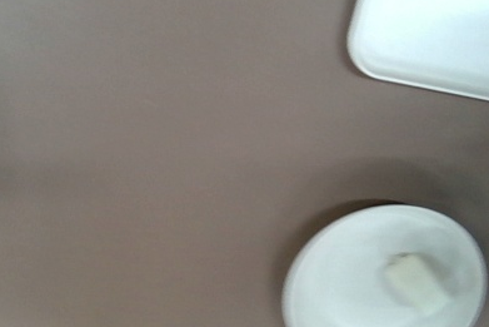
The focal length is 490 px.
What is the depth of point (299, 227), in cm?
48.9
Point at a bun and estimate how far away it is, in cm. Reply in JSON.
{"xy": [418, 277], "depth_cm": 50.0}
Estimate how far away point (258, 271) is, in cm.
50.6
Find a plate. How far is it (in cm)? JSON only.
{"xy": [343, 306], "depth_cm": 51.6}
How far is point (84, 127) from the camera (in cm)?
45.6
